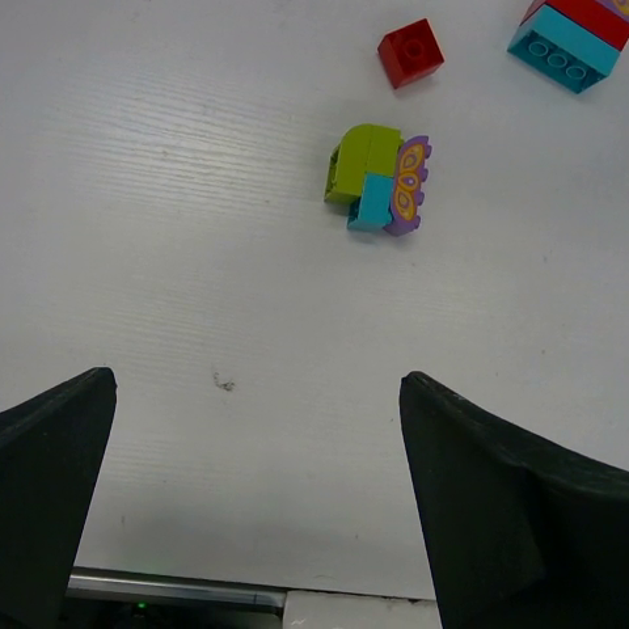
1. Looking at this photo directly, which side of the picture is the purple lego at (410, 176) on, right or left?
right
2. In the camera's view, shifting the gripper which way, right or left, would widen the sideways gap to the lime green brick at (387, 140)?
left
